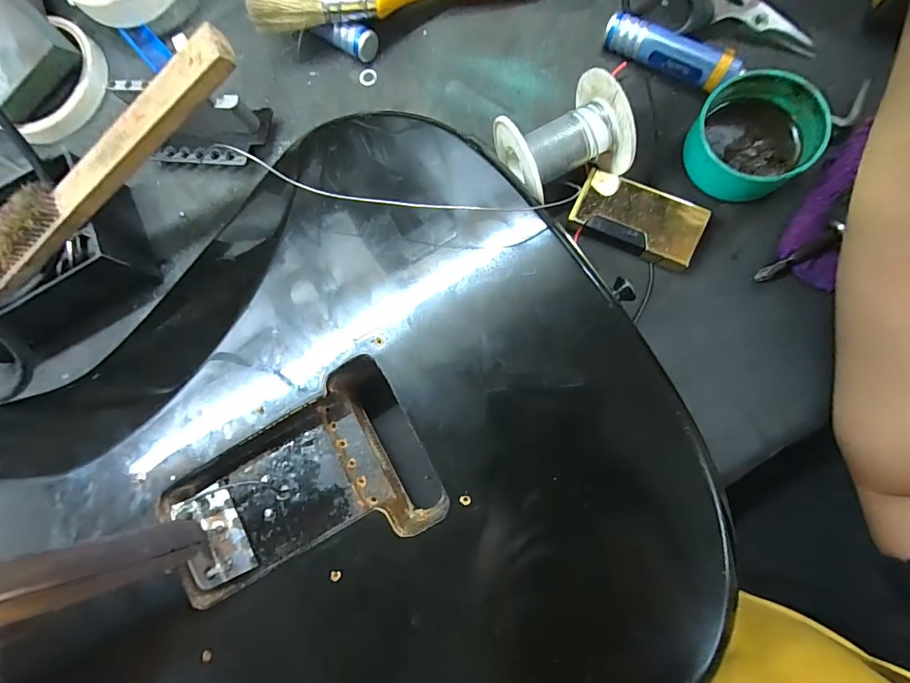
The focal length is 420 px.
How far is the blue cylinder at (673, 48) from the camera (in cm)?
24.3
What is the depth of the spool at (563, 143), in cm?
22.5
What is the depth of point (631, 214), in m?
0.227
